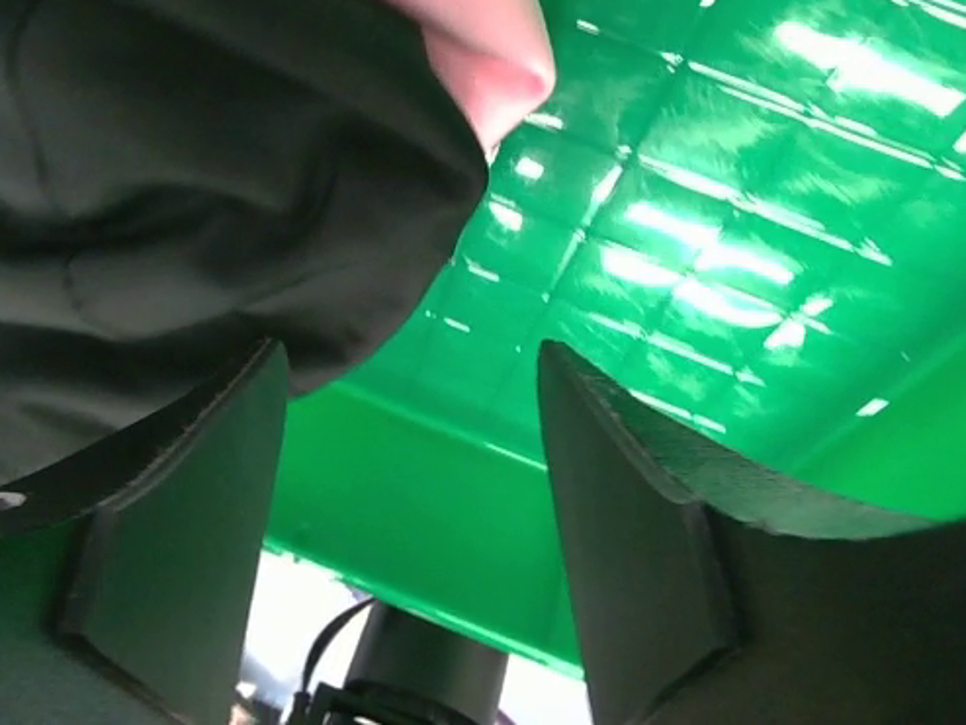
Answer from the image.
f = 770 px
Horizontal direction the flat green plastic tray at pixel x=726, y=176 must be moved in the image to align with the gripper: left.
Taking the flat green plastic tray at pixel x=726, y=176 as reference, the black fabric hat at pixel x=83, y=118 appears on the left side in the photo.
